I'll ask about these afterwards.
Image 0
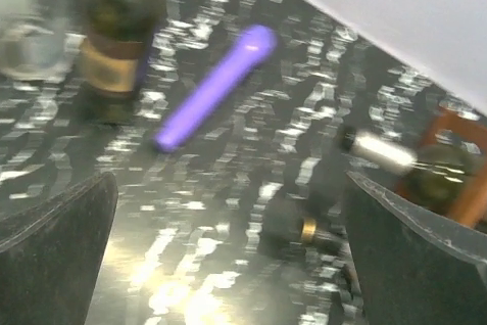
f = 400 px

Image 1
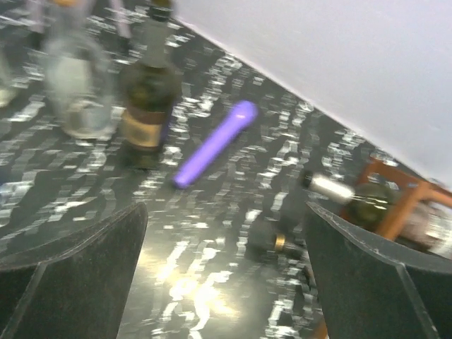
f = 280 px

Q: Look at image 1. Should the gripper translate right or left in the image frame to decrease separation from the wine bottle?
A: Left.
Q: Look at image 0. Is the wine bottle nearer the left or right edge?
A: Left.
